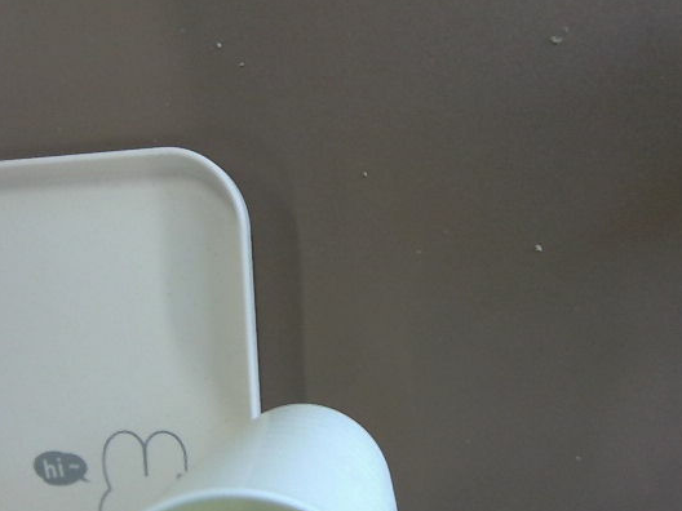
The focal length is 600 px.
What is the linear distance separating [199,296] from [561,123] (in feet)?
0.532

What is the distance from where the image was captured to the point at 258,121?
25.0 cm

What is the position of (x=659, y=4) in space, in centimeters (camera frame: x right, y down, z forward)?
(11.4, -9.0, 21.2)

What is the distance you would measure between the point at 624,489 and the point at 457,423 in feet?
0.215

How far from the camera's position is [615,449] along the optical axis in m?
0.222

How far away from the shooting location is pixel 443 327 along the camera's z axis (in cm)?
23.6

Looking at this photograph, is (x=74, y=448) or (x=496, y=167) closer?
(x=496, y=167)

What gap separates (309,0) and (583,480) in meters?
0.217

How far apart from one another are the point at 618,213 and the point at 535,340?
2.21 inches

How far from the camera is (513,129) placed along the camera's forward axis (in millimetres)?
226

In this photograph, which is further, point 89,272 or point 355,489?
point 89,272

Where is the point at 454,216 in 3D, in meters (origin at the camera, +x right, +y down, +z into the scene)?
(0.044, -0.015, 0.233)

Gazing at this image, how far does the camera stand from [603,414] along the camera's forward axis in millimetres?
223

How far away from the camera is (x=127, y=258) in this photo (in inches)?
10.47

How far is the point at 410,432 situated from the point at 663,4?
0.611 feet

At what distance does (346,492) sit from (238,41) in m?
0.185

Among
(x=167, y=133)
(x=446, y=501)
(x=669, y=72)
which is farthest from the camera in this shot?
(x=167, y=133)

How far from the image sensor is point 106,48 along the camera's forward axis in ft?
0.872

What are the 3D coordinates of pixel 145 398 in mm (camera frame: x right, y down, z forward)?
(-87, 64, 267)

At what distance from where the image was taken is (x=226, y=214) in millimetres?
253

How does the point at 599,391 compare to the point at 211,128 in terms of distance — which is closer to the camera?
the point at 599,391

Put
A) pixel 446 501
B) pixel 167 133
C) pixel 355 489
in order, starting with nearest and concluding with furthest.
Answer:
pixel 355 489, pixel 446 501, pixel 167 133

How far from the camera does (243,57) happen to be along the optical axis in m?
0.250
